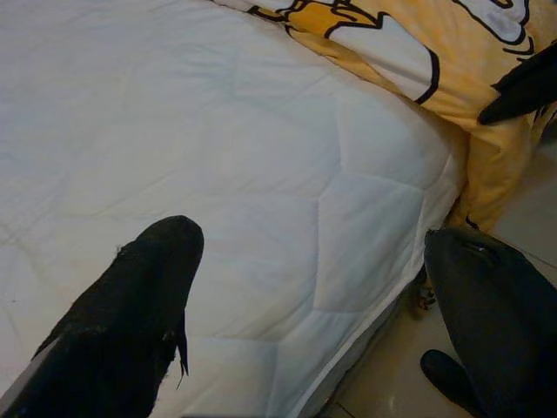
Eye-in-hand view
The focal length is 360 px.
> Depth of the tiled floor @ (392,374) from the viewer?
Looks like 82.2 centimetres.
> Guess how far pixel (110,194) is from the lens.
It's roughly 29.2 centimetres from the lens.
> Seen from the camera, which is farther off, pixel (356,219) or pixel (535,300)?
Pixel (356,219) is farther.
> Calculate the distance from the tiled floor @ (392,374) to pixel (329,373).
Approximately 61.5 centimetres.
> Depth to pixel (329,373), please.
Around 30.2 centimetres.
> Say the depth of pixel (204,37).
39.9 centimetres, roughly.
> Camera distance of pixel (116,302)?
About 6.2 centimetres from the camera.
> Please verify whether the lens is less than 20 centimetres from pixel (486,326).
yes
